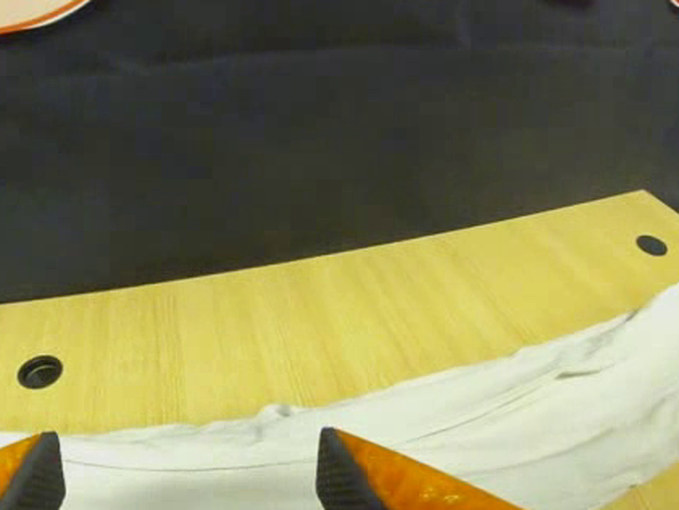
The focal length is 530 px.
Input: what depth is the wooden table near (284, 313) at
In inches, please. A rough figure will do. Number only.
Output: 24
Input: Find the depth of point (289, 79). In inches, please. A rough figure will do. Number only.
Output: 19
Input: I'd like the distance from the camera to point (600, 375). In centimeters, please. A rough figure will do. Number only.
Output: 49
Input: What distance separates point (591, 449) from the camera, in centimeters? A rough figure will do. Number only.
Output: 41
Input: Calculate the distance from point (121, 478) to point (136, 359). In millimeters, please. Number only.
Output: 174
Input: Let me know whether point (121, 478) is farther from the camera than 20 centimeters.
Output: Yes
